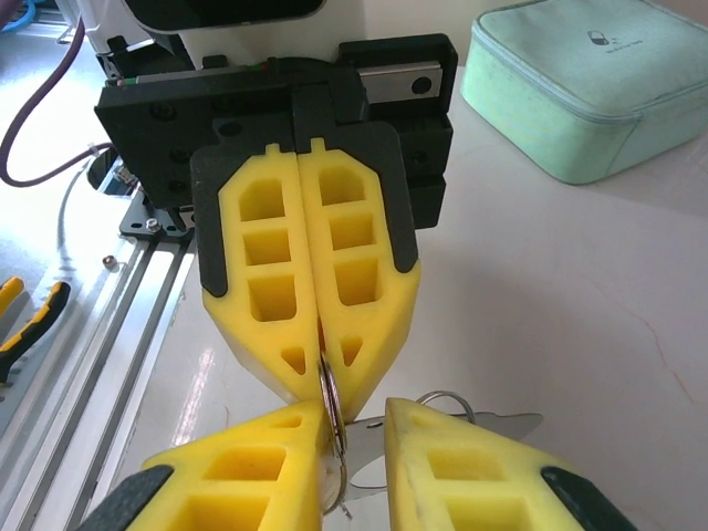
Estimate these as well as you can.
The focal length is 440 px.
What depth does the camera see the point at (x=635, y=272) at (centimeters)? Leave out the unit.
40.4
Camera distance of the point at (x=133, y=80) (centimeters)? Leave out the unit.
12.1
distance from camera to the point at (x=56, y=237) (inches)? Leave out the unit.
16.2
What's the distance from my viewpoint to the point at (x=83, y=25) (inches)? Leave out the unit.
13.0
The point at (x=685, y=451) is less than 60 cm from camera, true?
yes
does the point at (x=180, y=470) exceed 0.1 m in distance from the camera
no
